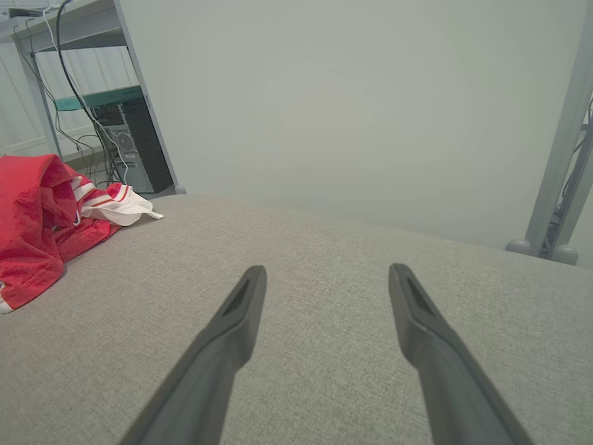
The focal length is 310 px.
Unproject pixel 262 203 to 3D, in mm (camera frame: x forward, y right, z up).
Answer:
(859, -93, 52)

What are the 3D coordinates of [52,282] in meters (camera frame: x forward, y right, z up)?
(0.340, -0.264, -0.065)

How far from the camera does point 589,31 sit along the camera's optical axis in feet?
1.245

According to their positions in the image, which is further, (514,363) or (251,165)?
(251,165)

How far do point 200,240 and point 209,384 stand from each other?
34.1 centimetres

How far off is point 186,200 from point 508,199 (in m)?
0.580

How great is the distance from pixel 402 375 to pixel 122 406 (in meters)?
0.182

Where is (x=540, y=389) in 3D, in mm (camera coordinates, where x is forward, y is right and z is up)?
(160, 146, -100)

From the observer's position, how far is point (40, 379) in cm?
22.7

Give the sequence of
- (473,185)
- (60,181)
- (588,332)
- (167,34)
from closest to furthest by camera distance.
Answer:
(588,332), (60,181), (473,185), (167,34)

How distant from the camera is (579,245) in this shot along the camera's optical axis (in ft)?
1.588

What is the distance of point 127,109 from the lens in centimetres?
137.9

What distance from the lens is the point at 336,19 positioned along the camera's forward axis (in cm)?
56.0

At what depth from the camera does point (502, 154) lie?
0.496 m

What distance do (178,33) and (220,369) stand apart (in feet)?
2.867

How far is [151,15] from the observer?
30.69 inches

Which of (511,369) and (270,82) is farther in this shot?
(270,82)

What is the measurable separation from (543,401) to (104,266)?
16.61 inches

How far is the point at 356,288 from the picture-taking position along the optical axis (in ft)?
0.872

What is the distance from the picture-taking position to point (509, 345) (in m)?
0.190

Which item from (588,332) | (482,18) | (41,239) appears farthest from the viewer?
(482,18)

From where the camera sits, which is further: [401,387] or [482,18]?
[482,18]

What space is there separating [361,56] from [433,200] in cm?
30.1
